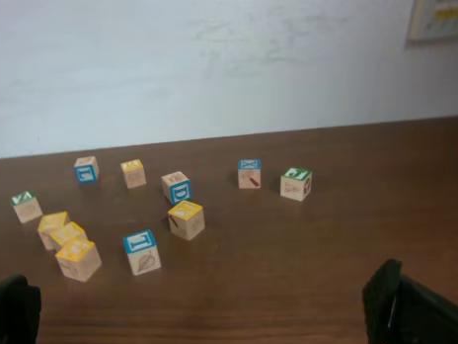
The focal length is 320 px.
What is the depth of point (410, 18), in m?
0.510
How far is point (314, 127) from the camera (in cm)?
60.5
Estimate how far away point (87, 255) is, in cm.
33.3
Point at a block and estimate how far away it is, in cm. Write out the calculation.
Location: (296, 178)
Edge pixels: (280, 181), (310, 186)
Size in the image = sqrt((310 - 280)^2 + (186 - 181)^2) = 30 px
Physical size ≈ 3.8 cm
Depth = focal length * physical size / size in the image = 320 * 3.8 / 30 = 40.5 cm
